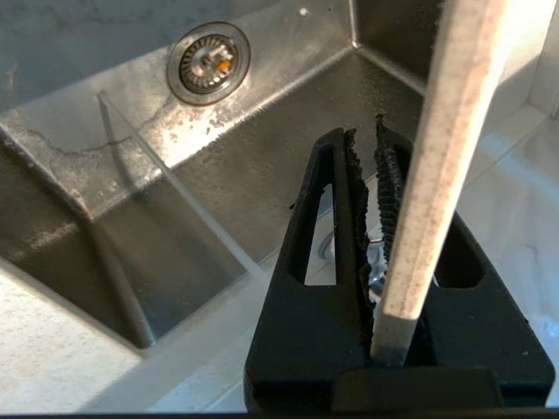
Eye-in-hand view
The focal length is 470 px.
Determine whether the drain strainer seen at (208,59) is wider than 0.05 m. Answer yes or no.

Yes

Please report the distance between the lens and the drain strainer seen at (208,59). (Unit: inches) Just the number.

23.7

